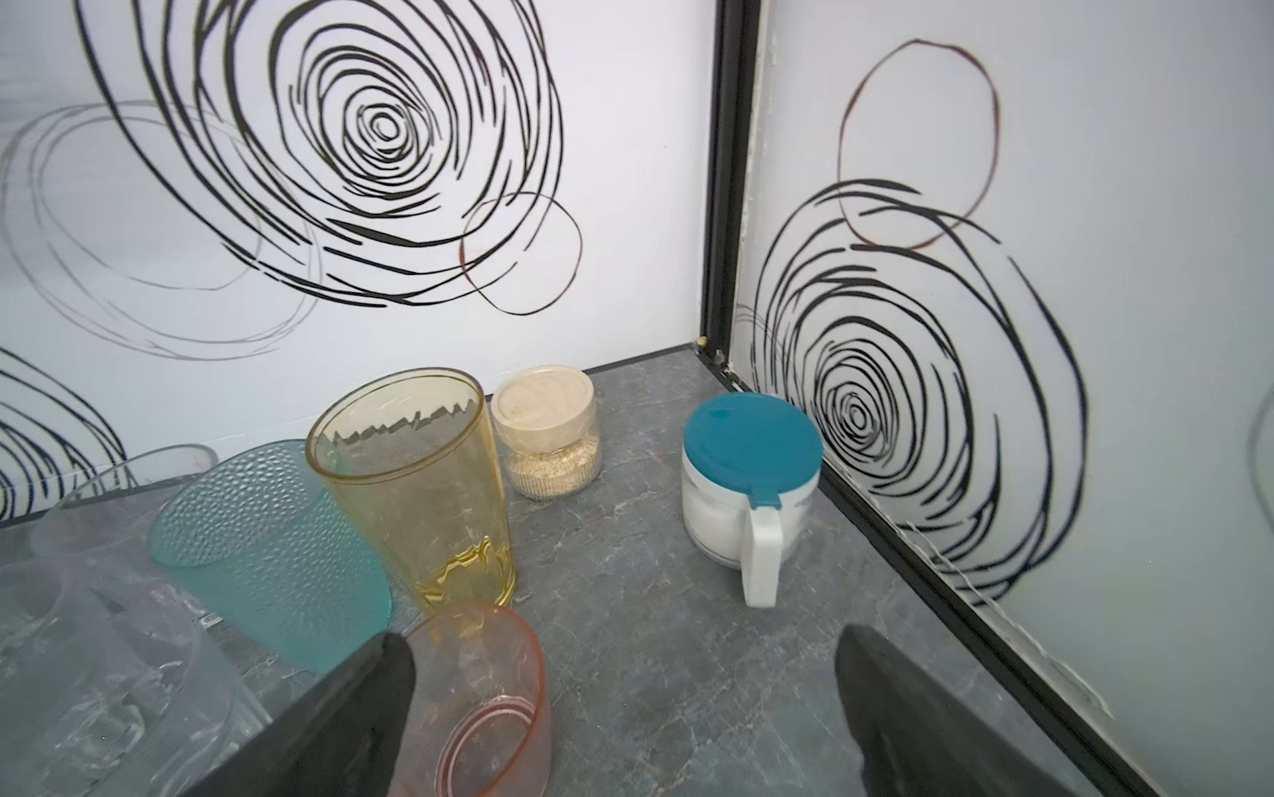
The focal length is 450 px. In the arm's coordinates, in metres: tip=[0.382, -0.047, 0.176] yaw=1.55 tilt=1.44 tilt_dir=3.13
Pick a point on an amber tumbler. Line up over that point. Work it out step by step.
Amber tumbler: pixel (413, 483)
Spot straight below the gripper: below the image
Error right in the image ≈ -0.095 m
Error up in the image ≈ 0.096 m
Image right, in the arm's axes = (cos(yaw), sin(yaw)) = (cos(1.55), sin(1.55)) = (0.021, 1.000)
Image up, in the arm's axes = (-sin(yaw), cos(yaw)) = (-1.000, 0.021)
Move = error right × image right + error up × image up = -0.095 × (0.021, 1.000) + 0.096 × (-1.000, 0.021) = (-0.098, -0.093) m
Target = tip + move = (0.382, -0.047) + (-0.098, -0.093) = (0.284, -0.140) m
Length of the move = √((-0.098)² + (-0.093)²) = 0.135 m
Lined up to begin with (within 0.02 m)? 0.135 ≥ 0.02, so no
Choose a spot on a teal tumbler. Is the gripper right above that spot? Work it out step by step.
Teal tumbler: pixel (269, 545)
Spot straight below the gripper: below the image
Error right in the image ≈ -0.164 m
Error up in the image ≈ 0.084 m
Image right, in the arm's axes = (cos(yaw), sin(yaw)) = (cos(1.55), sin(1.55)) = (0.021, 1.000)
Image up, in the arm's axes = (-sin(yaw), cos(yaw)) = (-1.000, 0.021)
Move = error right × image right + error up × image up = -0.164 × (0.021, 1.000) + 0.084 × (-1.000, 0.021) = (-0.087, -0.162) m
Target = tip + move = (0.382, -0.047) + (-0.087, -0.162) = (0.295, -0.209) m
Length of the move = √((-0.087)² + (-0.162)²) = 0.184 m
Lined up (within 0.02 m)? 0.184 ≥ 0.02, so no
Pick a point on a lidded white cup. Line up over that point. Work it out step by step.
Lidded white cup: pixel (752, 497)
Spot straight below the gripper: below the image
Error right in the image ≈ 0.066 m
Error up in the image ≈ 0.121 m
Image right, in the arm's axes = (cos(yaw), sin(yaw)) = (cos(1.55), sin(1.55)) = (0.021, 1.000)
Image up, in the arm's axes = (-sin(yaw), cos(yaw)) = (-1.000, 0.021)
Move = error right × image right + error up × image up = 0.066 × (0.021, 1.000) + 0.121 × (-1.000, 0.021) = (-0.120, 0.069) m
Target = tip + move = (0.382, -0.047) + (-0.120, 0.069) = (0.262, 0.022) m
Length of the move = √((-0.120)² + 0.069²) = 0.138 m
Lined up to begin with (within 0.02 m)? 0.138 ≥ 0.02, so no
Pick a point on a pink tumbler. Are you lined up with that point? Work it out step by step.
Pink tumbler: pixel (483, 689)
Spot straight below the gripper: below the image
Error right in the image ≈ -0.092 m
Error up in the image ≈ 0.073 m
Image right, in the arm's axes = (cos(yaw), sin(yaw)) = (cos(1.55), sin(1.55)) = (0.021, 1.000)
Image up, in the arm's axes = (-sin(yaw), cos(yaw)) = (-1.000, 0.021)
Move = error right × image right + error up × image up = -0.092 × (0.021, 1.000) + 0.073 × (-1.000, 0.021) = (-0.075, -0.090) m
Target = tip + move = (0.382, -0.047) + (-0.075, -0.090) = (0.307, -0.137) m
Length of the move = √((-0.075)² + (-0.090)²) = 0.117 m
Lined up (within 0.02 m)? 0.117 ≥ 0.02, so no
